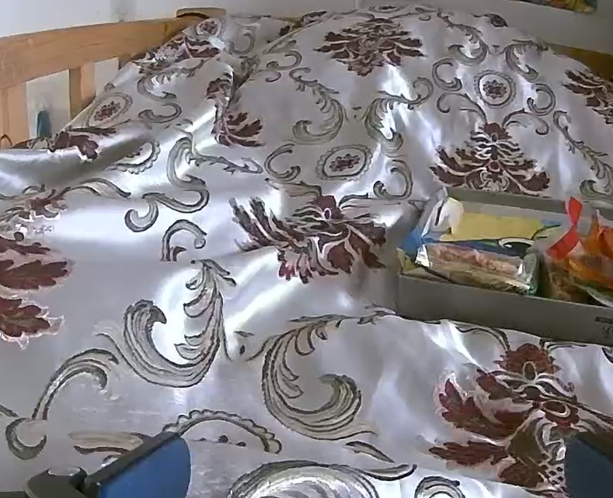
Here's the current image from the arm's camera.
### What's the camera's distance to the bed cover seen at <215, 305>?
36.2 centimeters from the camera.

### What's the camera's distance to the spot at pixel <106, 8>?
125.3 centimeters from the camera.

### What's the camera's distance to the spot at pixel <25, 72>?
59.0 centimeters from the camera.

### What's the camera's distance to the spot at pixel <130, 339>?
30.7 centimeters from the camera.

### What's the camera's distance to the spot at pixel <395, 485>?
23.1 centimeters from the camera.

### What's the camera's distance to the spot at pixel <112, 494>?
9.8 centimeters from the camera.

